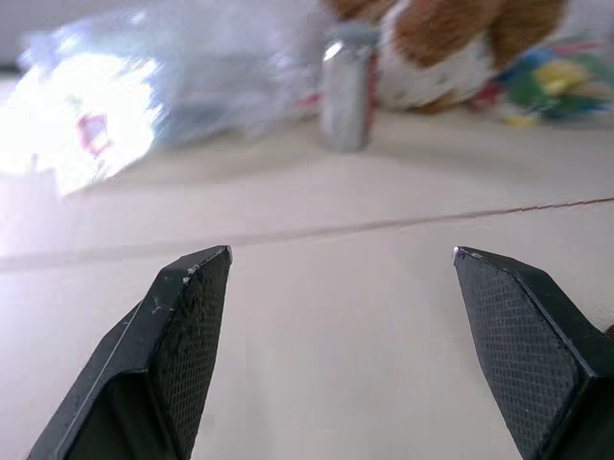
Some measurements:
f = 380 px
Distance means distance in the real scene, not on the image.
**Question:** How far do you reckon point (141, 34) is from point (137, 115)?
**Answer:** Around 12.4 cm.

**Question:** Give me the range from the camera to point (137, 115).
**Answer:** Around 32.8 cm.

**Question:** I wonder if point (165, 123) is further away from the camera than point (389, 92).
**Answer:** No.

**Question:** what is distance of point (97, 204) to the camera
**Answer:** Around 28.7 cm.

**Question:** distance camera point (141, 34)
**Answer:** Around 39.0 cm.

